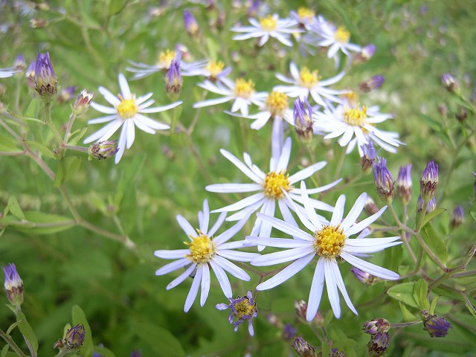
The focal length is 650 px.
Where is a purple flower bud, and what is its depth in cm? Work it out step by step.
Position in the image: (303, 119)
Edge pixels: (300, 99), (306, 142)
Size in the image = √((306 − 300)² + (142 − 99)²) = 43 px
Real size ≈ 1.0 cm
Distance from the camera = focal length × real size ÷ size in the image = 650 × 1.0 ÷ 43 = 15.1 cm
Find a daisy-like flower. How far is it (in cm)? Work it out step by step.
Position in the image: (323, 250)
Edge pixels: (251, 262), (399, 242)
Size in the image = √((399 − 251)² + (262 − 242)²) = 149 px
Real size ≈ 3.1 cm
Distance from the camera = focal length × real size ÷ size in the image = 650 × 3.1 ÷ 149 = 13.5 cm
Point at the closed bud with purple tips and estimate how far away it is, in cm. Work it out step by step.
Position in the image: (45, 78)
Edge pixels: (42, 53), (48, 102)
Size in the image = √((48 − 42)² + (102 − 53)²) = 49 px
Real size ≈ 1.1 cm
Distance from the camera = focal length × real size ÷ size in the image = 650 × 1.1 ÷ 49 = 14.6 cm
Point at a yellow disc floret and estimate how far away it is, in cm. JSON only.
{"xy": [329, 241], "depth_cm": 13.2}
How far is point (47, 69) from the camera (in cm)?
14.1
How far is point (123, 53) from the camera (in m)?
0.197
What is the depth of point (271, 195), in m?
0.150
